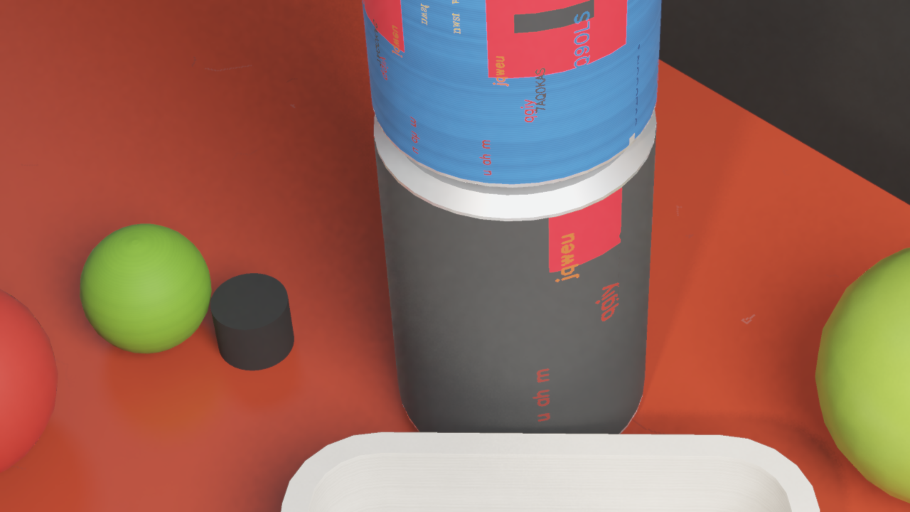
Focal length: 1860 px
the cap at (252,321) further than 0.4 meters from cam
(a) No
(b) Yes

b

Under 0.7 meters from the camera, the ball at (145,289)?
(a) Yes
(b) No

a

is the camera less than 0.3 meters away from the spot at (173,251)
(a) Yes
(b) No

b

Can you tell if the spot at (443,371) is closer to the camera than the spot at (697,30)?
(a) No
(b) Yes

b

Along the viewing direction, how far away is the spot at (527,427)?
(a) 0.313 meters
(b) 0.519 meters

b

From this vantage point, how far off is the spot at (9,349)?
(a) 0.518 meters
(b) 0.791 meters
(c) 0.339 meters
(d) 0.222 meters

a

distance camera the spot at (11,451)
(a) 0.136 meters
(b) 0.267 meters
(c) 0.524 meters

c

